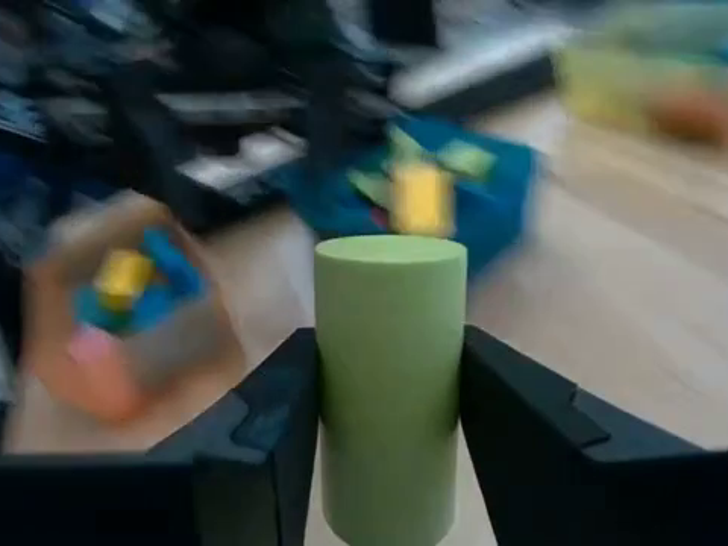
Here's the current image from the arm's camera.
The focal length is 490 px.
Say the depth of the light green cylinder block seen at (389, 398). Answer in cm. 8.8 cm or so.
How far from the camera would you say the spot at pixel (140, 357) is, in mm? Somewhere near 314 mm.
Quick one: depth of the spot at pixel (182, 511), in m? That's 0.035 m.
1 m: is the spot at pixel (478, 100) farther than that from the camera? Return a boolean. false
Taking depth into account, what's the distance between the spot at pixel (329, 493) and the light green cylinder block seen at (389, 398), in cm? About 2.6 cm, straight-line.
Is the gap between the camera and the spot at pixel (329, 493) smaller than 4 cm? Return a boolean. false
